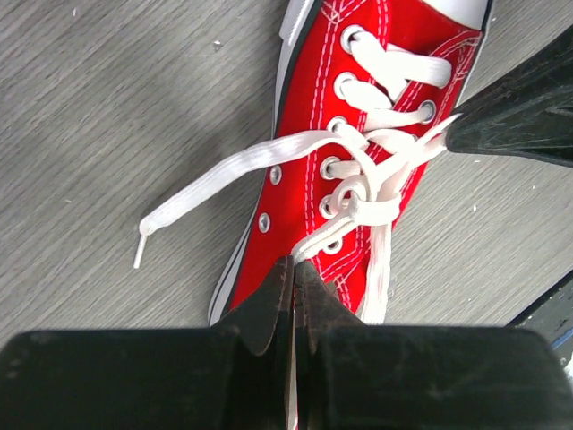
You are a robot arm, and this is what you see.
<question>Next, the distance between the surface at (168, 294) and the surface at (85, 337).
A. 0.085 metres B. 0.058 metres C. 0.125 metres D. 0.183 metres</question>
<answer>D</answer>
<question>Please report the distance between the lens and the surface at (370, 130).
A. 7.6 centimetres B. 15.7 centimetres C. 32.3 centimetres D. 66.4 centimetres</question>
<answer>B</answer>
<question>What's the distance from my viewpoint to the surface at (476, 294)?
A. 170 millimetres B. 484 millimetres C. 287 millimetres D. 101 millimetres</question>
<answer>C</answer>
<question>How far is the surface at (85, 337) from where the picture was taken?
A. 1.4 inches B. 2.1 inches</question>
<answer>A</answer>
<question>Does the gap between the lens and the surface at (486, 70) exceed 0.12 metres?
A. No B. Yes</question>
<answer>B</answer>
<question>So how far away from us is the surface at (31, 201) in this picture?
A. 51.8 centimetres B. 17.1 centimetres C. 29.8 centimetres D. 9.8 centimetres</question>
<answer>B</answer>
